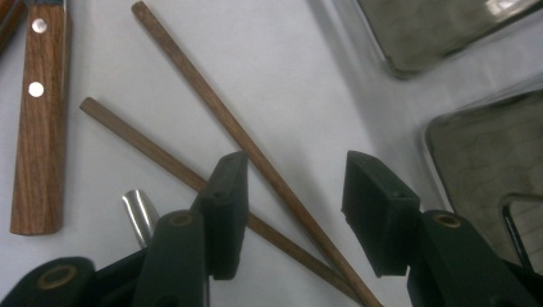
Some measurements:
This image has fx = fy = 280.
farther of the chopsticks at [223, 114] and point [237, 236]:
The chopsticks at [223, 114].
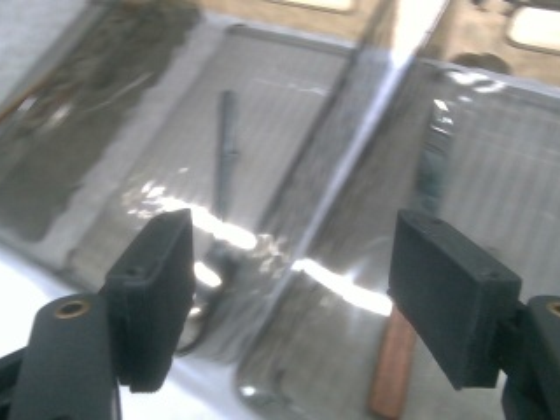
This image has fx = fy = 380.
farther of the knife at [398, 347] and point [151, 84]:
Point [151, 84].
